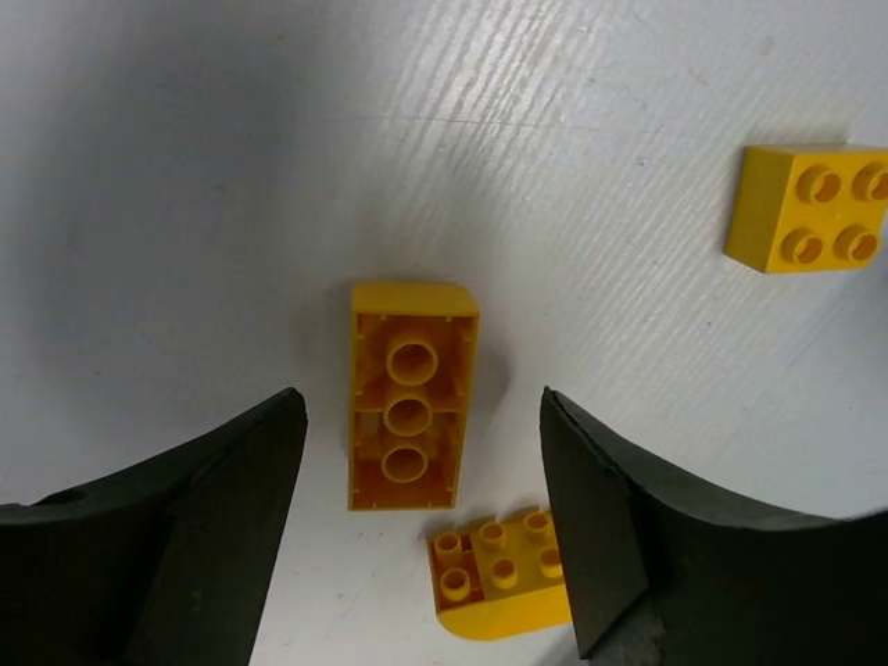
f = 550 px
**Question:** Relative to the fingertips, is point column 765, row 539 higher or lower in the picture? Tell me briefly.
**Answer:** In the picture, point column 765, row 539 appears lower than the fingertips.

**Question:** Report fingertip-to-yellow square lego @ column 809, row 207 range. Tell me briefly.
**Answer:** Roughly 113 millimetres.

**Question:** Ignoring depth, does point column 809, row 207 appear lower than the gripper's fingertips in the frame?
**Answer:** No.

